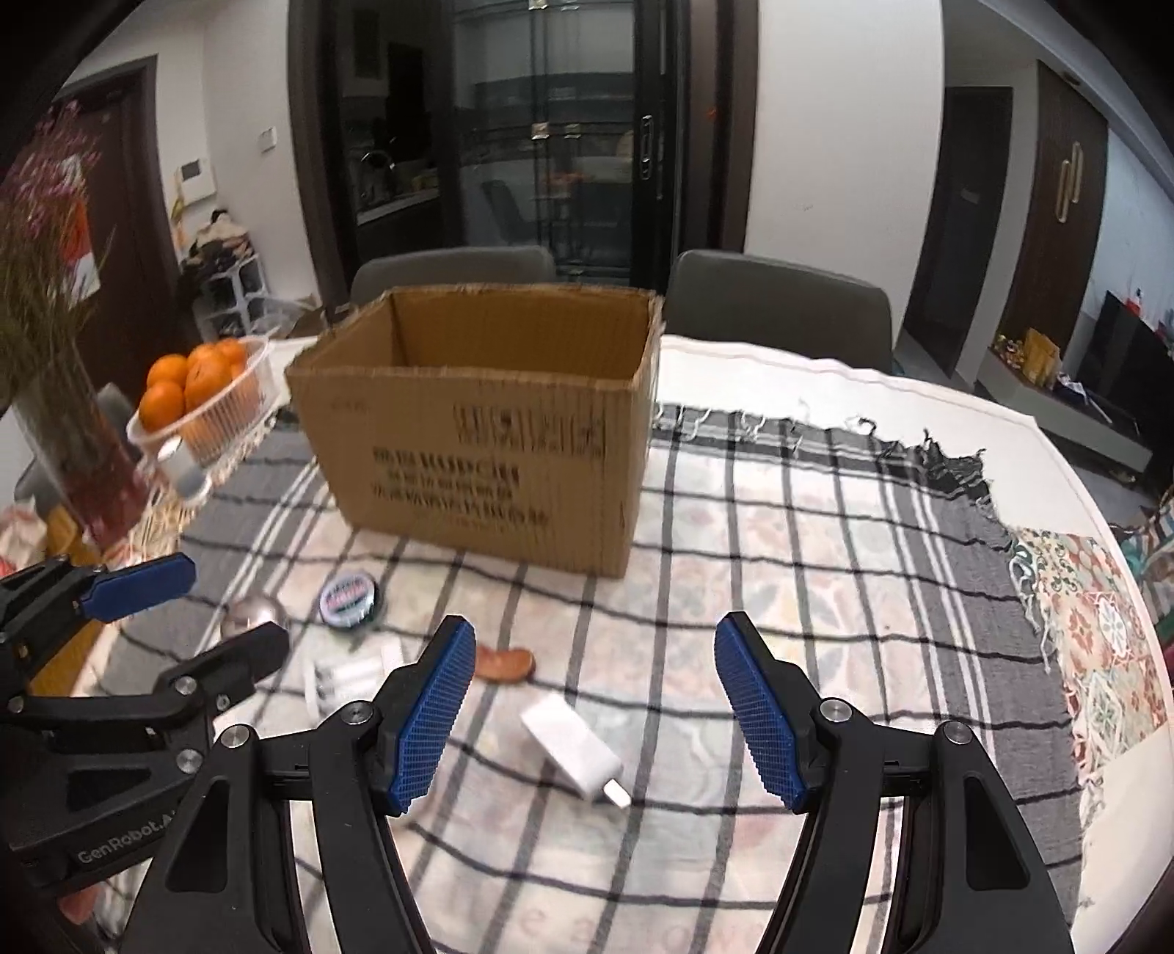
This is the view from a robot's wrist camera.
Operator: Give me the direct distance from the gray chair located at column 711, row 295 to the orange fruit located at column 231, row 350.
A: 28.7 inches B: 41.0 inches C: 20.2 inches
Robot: A: 28.7 inches
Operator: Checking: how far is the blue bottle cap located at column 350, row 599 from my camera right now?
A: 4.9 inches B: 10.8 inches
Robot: B: 10.8 inches
